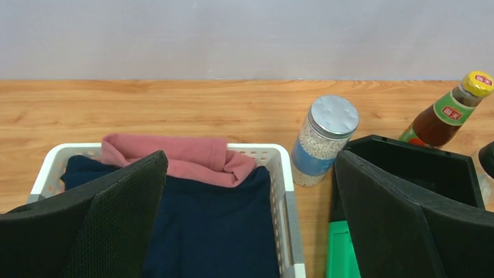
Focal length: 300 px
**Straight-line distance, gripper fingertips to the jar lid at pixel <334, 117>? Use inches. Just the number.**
8.3

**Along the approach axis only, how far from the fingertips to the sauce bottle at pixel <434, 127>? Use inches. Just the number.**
6.4

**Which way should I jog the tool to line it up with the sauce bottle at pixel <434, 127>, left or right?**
right

